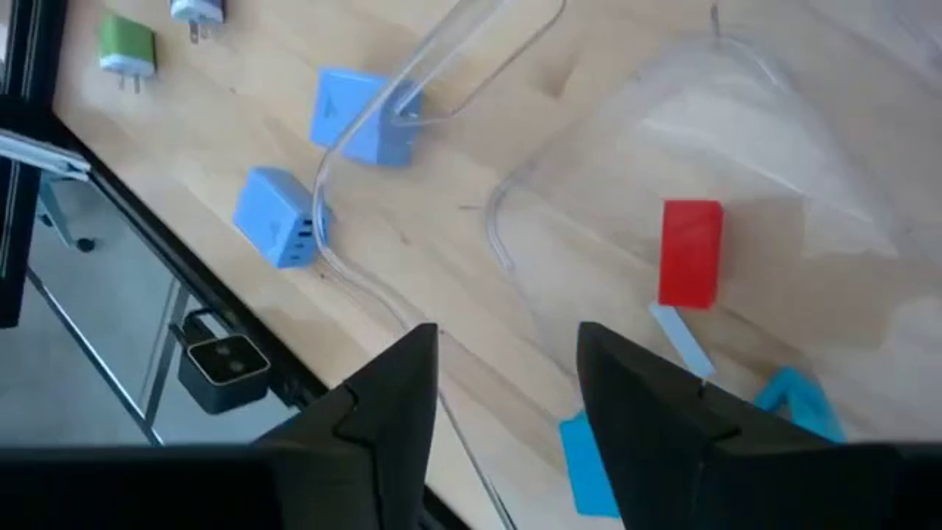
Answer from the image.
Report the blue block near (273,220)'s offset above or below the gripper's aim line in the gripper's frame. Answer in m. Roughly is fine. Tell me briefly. Go 0.03 meters down.
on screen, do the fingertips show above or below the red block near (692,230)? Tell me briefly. In the picture, the fingertips are below the red block near (692,230).
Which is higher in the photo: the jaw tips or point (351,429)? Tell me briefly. In the photo, the jaw tips appear higher than point (351,429).
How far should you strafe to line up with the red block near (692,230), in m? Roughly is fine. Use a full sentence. The side-to-side move that centers the gripper on the red block near (692,230) is 0.07 meters to the right.
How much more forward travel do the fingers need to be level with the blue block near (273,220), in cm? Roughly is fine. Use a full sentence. To be level with the blue block near (273,220), the gripper must still advance 20 centimeters.
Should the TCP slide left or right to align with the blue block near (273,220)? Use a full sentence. With the gripper as reference, the blue block near (273,220) sits to the left.
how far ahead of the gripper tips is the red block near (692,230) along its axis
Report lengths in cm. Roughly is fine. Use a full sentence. In the pointing direction, the distance still to close between the jaws and the red block near (692,230) is 6 centimeters.
